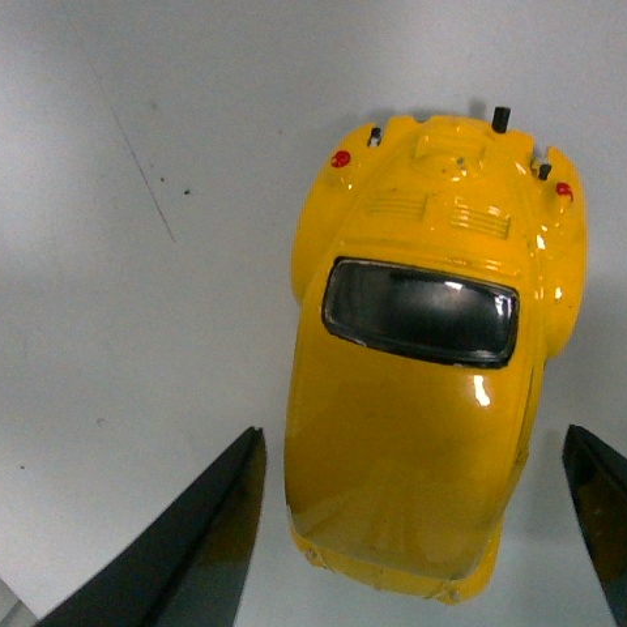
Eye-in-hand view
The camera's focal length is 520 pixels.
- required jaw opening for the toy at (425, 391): 4 centimeters
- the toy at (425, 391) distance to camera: 7 centimeters
